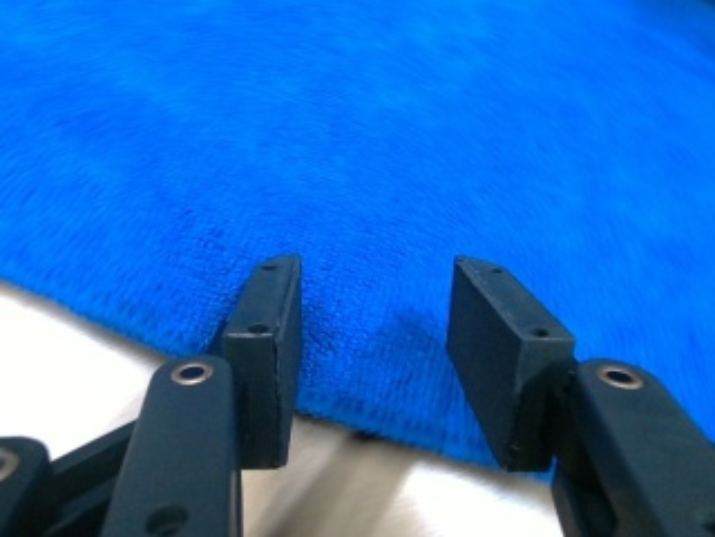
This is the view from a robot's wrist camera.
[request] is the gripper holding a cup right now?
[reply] No, there's no cup between the fingers.
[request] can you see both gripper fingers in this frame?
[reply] Yes, both fingers are in view.
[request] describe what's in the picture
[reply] Two black gripper fingers are over the edge of a fuzzy bright blue cloth lying on a pale surface.
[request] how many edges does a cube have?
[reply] 12 edges
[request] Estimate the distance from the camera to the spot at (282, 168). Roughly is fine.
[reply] 16 centimeters
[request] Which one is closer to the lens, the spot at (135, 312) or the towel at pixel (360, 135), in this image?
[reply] The spot at (135, 312)
